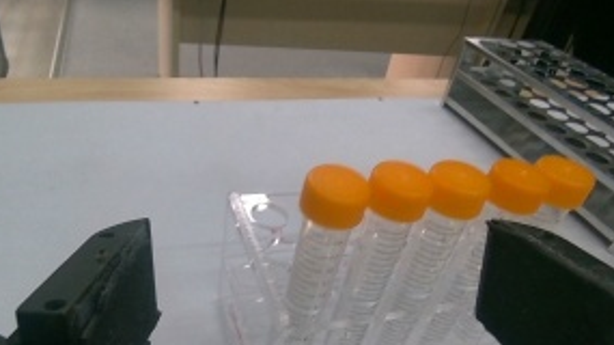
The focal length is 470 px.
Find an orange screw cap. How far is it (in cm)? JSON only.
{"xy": [337, 190], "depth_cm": 14.1}
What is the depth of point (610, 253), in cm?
34.4
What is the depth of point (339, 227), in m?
0.144
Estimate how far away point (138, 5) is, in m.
2.956
